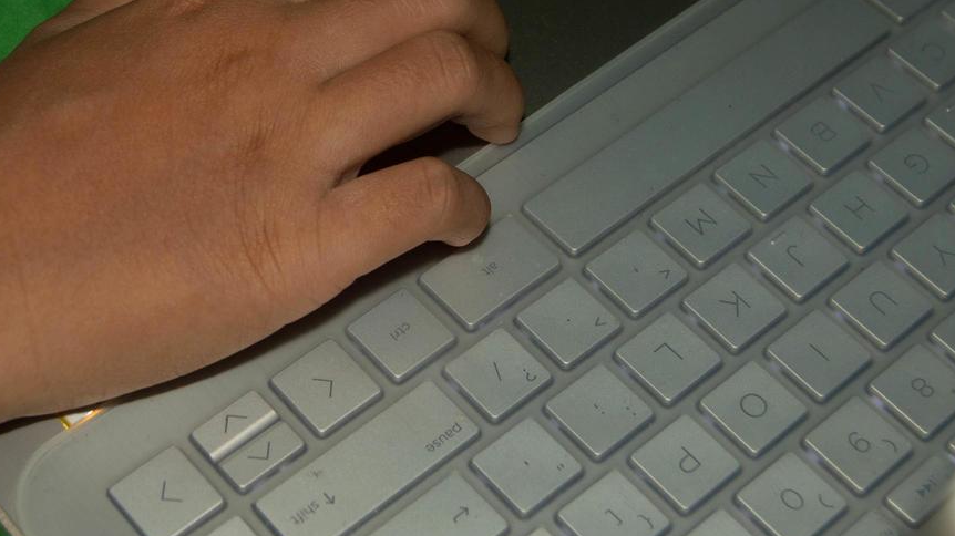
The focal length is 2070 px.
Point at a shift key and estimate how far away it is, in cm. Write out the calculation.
Pixel: (367, 471)
Edges: (277, 533), (458, 409)
Span in the image = √((458 − 277)² + (533 − 409)²) = 219 px
True span ≈ 4.2 cm
Distance from the camera = focal length × true span ÷ span in the image = 2070 × 4.2 ÷ 219 = 39.7 cm
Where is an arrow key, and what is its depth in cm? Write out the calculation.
Pixel: (165, 498)
Edges: (110, 498), (222, 496)
Span in the image = √((222 − 110)² + (498 − 496)²) = 112 px
True span ≈ 2.1 cm
Distance from the camera = focal length × true span ÷ span in the image = 2070 × 2.1 ÷ 112 = 38.8 cm
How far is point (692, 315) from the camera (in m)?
0.422
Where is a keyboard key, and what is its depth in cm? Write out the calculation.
Pixel: (705, 121)
Edges: (547, 229), (874, 10)
Span in the image = √((874 − 547)² + (229 − 10)²) = 394 px
True span ≈ 8.5 cm
Distance from the camera = focal length × true span ÷ span in the image = 2070 × 8.5 ÷ 394 = 44.7 cm
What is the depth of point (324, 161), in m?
0.428
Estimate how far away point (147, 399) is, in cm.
41.2
